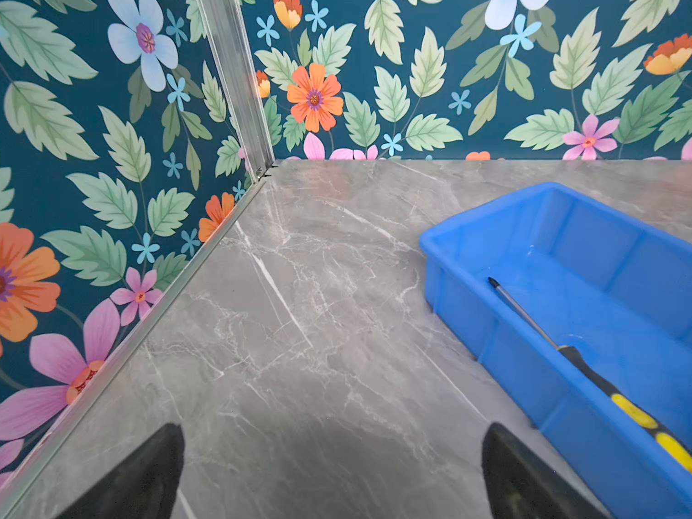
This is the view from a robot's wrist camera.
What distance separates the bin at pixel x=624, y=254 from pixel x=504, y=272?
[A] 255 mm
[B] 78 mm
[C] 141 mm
[B]
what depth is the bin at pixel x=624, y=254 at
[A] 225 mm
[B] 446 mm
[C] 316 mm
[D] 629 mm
[A]
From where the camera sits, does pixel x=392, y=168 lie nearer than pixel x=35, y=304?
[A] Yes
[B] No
[B]
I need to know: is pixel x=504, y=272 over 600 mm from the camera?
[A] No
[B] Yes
[A]
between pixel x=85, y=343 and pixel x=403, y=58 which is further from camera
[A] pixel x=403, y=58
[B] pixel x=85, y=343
[A]
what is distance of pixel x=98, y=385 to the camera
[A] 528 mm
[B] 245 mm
[B]
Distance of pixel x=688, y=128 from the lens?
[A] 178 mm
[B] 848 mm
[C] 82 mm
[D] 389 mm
[D]
